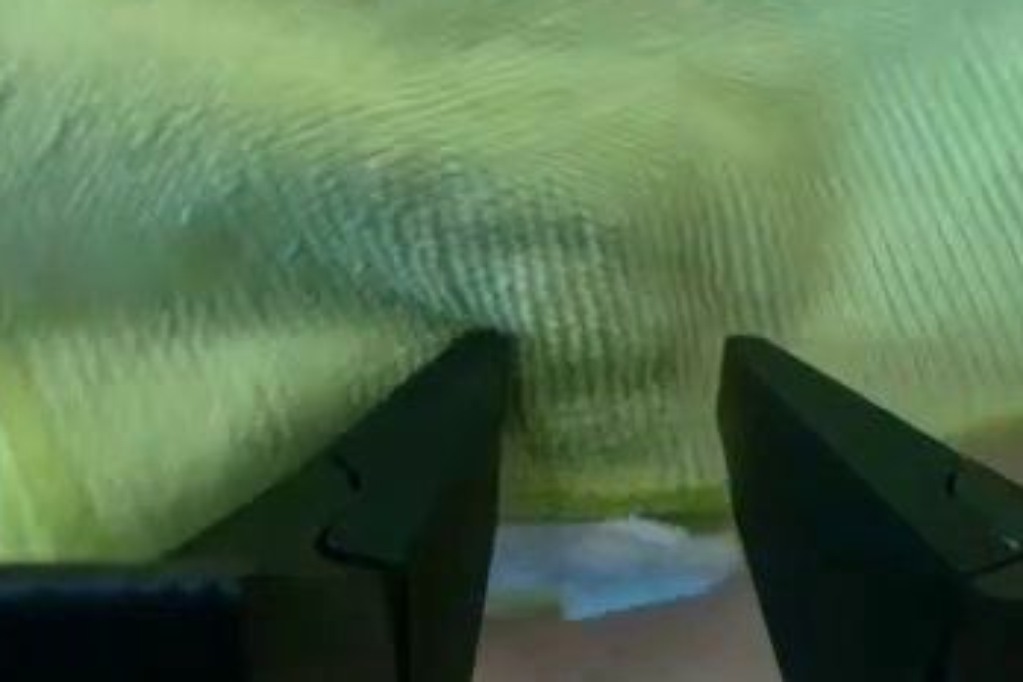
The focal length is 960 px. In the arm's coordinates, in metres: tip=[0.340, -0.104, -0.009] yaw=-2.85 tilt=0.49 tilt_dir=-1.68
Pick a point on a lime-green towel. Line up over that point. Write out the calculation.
Lime-green towel: at (389, 13)
Spot straight below the gripper: (631, 383)
Offset right in the image ≈ -0.028 m
Offset up in the image ≈ 0.044 m
Image right, in the arm's axes = (cos(yaw), sin(yaw)) = (cos(-2.85), sin(-2.85)) = (-0.958, -0.287)
Image up, in the arm's axes = (-sin(yaw), cos(yaw)) = (0.287, -0.958)
Move = offset right · image right + offset up · image up = -0.028 · (-0.958, -0.287) + 0.044 · (0.287, -0.958) = (0.039, -0.034) m
New position = tip + move = (0.340, -0.104) + (0.039, -0.034) = (0.379, -0.138) m
Length of the move = √(0.039² + (-0.034)²) = 0.052 m
Lined up to begin with (within 0.02 m)? 0.052 ≥ 0.02, so no
